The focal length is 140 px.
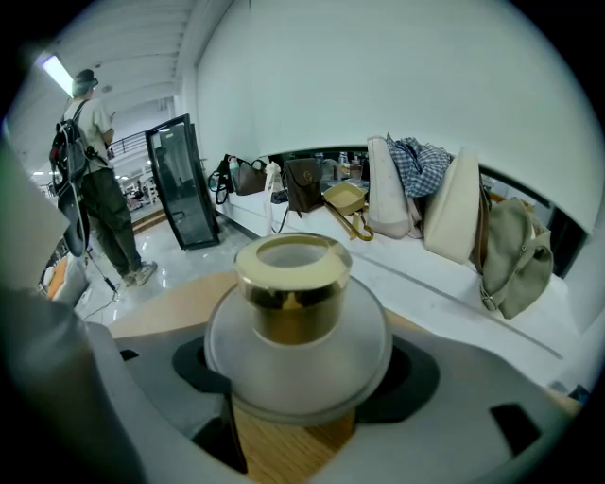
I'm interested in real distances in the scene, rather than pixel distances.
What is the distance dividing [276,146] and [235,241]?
2.738ft

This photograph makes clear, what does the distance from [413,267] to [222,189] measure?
142.2cm

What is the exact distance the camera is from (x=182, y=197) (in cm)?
89.9

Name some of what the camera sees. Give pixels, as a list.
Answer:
- black glass panel (189, 180)
- person (90, 180)
- container (295, 321)

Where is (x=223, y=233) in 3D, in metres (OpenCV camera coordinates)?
(-0.806, -0.105, 1.346)

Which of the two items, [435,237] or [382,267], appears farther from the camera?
[382,267]

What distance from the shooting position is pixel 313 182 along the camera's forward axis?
52.3 centimetres

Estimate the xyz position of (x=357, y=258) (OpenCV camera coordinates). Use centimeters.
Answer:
(18.6, 5.1, 46.1)

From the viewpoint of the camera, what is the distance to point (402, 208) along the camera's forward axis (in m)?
0.304

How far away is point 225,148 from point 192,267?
122.6 centimetres

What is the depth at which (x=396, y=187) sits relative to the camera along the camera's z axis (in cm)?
28.9

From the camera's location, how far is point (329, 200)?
55.0cm

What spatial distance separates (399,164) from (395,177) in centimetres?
3.2

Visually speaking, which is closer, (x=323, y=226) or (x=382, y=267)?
(x=382, y=267)

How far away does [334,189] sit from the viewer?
1.961ft

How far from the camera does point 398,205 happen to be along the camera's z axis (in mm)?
304

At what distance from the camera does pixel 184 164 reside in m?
0.794

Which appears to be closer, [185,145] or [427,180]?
[427,180]
